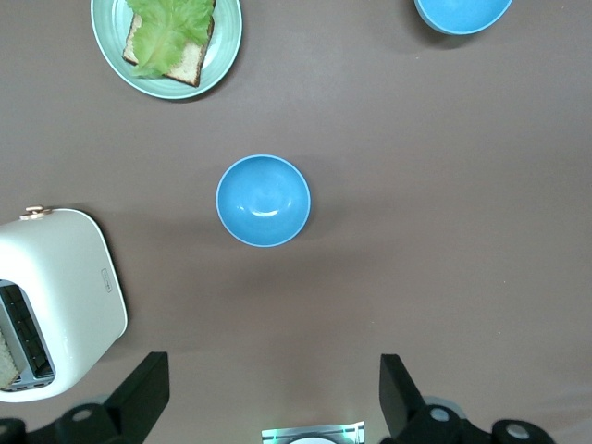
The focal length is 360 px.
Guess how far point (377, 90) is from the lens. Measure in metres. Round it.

0.52

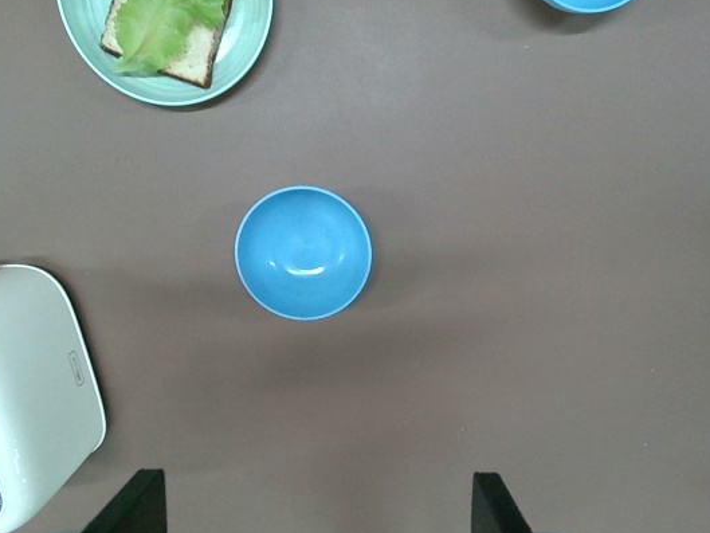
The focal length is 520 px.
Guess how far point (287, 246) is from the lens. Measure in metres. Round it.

0.55

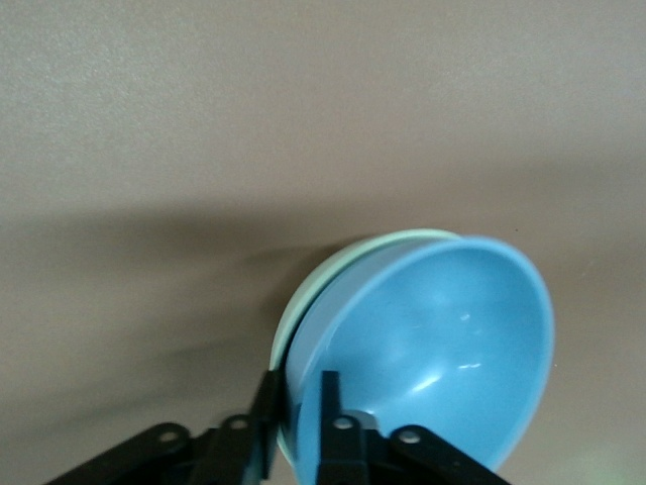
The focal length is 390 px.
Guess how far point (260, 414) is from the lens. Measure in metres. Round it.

0.13

